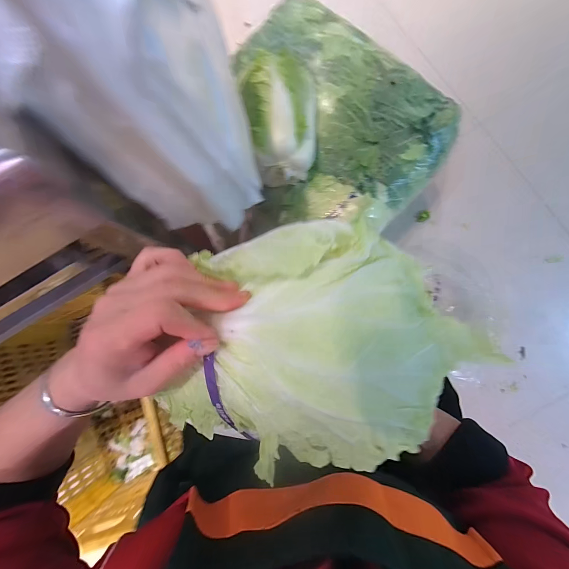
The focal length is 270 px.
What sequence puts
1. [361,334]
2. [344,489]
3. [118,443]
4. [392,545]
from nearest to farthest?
[361,334] → [392,545] → [344,489] → [118,443]

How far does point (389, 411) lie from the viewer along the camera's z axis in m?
0.136

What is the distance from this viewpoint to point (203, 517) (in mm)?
216

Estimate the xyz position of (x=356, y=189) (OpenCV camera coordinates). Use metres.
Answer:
(0.159, -0.210, 0.594)

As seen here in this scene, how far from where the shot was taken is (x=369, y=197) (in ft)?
1.935

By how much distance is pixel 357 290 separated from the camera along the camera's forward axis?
0.475 ft

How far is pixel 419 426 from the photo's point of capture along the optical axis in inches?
5.53

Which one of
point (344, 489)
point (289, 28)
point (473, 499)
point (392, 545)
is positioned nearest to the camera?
point (392, 545)

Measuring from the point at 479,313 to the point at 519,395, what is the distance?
273 millimetres

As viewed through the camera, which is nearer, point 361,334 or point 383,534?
point 361,334

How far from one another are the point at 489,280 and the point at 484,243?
11.1cm

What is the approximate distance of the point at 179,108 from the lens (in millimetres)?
222

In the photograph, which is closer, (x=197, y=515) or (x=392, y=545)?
(x=392, y=545)

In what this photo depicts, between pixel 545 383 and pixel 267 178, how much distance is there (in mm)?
972

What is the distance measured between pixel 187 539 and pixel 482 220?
945mm

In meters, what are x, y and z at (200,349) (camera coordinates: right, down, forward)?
(-0.053, 0.041, 0.171)

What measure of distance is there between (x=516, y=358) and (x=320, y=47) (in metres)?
0.980

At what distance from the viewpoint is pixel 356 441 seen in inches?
5.56

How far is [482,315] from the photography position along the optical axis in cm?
73.0

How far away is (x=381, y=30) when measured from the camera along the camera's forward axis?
894 millimetres

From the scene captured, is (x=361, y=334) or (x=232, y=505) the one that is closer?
(x=361, y=334)

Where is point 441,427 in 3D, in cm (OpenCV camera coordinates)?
(18.5, 16.9, 31.5)

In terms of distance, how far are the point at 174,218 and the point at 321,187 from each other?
36.0cm
